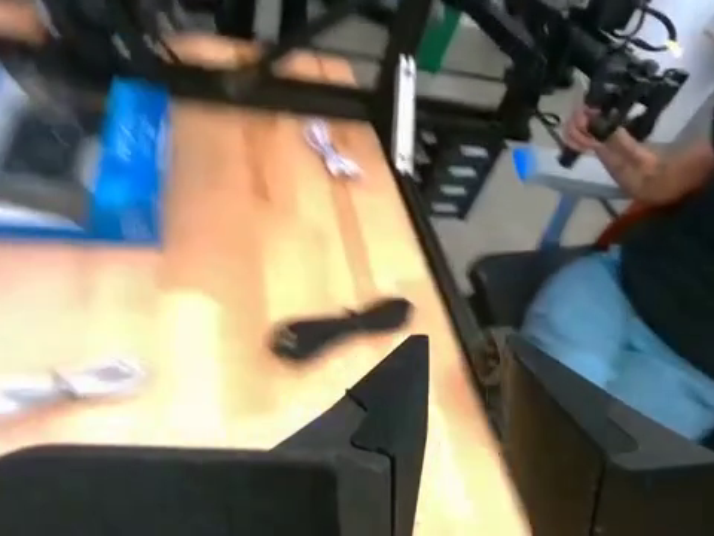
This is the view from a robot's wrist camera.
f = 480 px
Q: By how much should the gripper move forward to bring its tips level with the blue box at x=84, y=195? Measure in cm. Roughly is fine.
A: 32 centimeters
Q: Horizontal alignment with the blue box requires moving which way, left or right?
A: left
